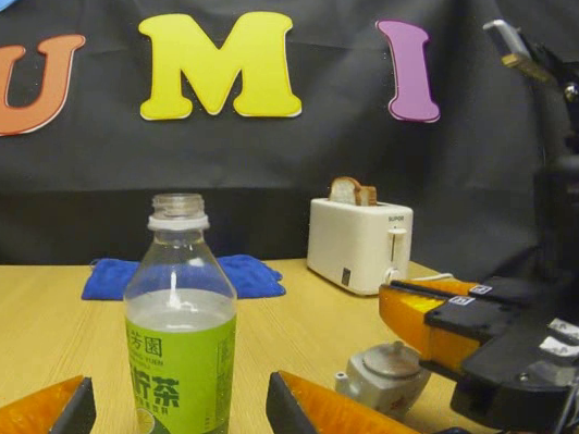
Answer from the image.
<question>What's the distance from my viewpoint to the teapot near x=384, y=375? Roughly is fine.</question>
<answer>21 centimetres.</answer>
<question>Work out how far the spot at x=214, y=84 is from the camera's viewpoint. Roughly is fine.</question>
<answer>65 centimetres.</answer>
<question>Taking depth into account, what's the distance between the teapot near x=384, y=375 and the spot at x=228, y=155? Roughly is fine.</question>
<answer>56 centimetres.</answer>
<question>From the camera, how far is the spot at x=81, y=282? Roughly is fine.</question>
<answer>49 centimetres.</answer>
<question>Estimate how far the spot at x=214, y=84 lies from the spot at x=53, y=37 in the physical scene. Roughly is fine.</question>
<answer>41 centimetres.</answer>
